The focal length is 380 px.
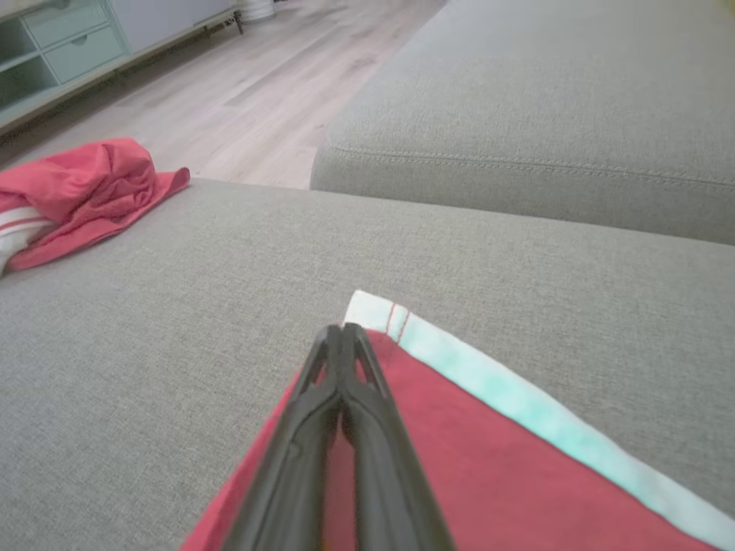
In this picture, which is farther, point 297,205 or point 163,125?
point 163,125

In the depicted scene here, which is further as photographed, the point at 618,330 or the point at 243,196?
the point at 243,196

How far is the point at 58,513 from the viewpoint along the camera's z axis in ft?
0.477

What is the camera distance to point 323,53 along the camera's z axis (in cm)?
203.0

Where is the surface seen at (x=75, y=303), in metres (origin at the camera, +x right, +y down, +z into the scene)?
(-0.208, 0.019, 0.250)

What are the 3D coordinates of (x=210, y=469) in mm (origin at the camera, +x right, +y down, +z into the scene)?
(-68, 84, 153)

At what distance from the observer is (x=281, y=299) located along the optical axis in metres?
0.227

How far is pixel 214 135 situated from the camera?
1429 millimetres

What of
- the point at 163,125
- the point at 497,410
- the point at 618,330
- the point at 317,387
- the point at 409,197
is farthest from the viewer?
the point at 163,125

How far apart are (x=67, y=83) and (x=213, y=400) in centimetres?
228.8

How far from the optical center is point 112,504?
14.6cm

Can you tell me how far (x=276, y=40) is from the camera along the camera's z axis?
2.408 meters

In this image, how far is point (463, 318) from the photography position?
20.2cm

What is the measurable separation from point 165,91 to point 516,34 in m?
1.961

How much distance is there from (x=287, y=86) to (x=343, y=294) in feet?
5.801

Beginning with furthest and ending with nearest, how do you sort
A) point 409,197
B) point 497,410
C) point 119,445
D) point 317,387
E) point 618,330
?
1. point 409,197
2. point 618,330
3. point 119,445
4. point 497,410
5. point 317,387

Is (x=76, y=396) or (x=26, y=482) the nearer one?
(x=26, y=482)

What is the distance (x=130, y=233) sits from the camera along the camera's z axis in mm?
319

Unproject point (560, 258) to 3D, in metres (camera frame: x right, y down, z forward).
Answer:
(0.116, -0.010, 0.239)

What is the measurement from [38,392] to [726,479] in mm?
325

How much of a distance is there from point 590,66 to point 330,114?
1.097m

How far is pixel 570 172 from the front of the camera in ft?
1.278

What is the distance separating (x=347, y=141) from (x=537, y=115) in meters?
0.211
